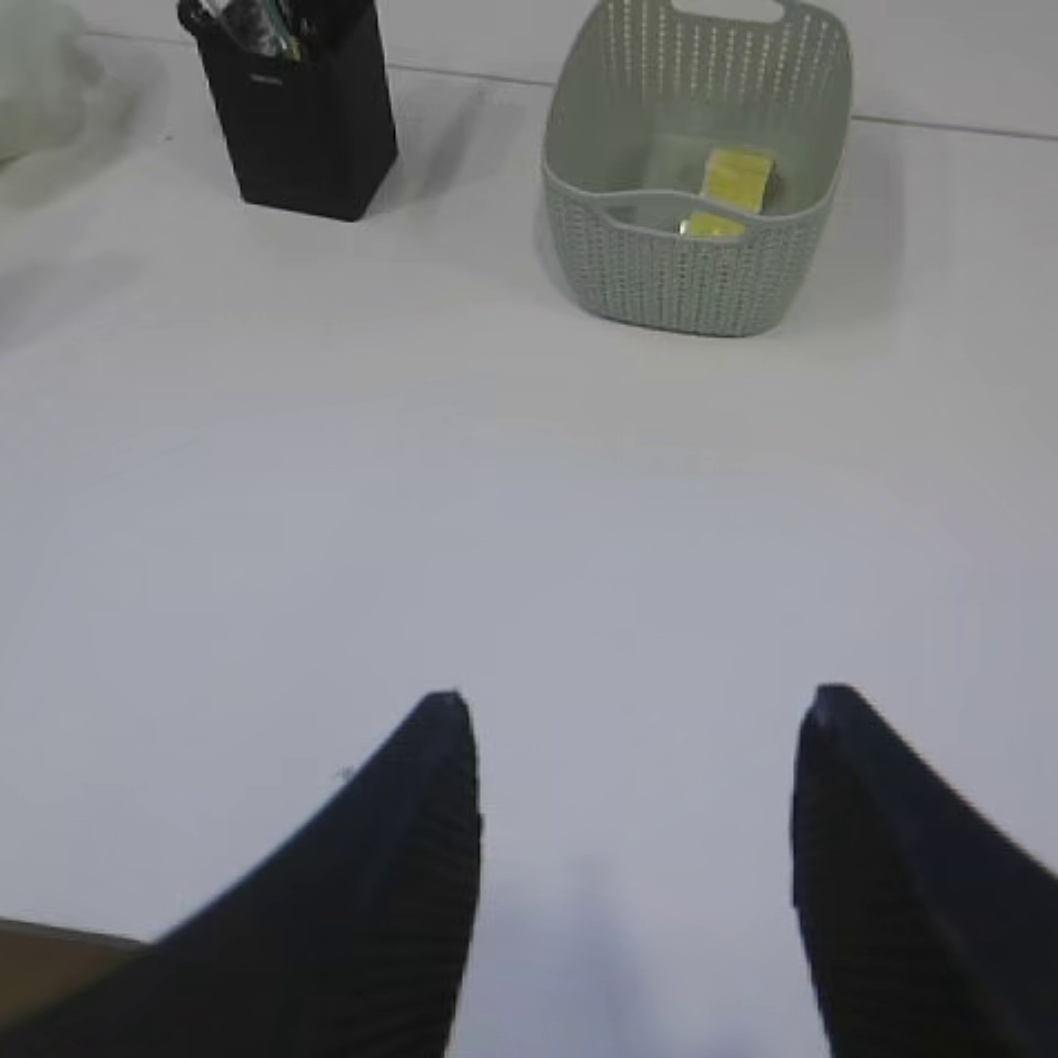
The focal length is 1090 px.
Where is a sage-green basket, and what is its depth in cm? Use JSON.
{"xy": [665, 87], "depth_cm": 68.9}
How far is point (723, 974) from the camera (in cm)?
39.8
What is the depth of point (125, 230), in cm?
63.6
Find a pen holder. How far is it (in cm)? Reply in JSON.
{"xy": [310, 123], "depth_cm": 60.0}
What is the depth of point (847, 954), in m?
0.098
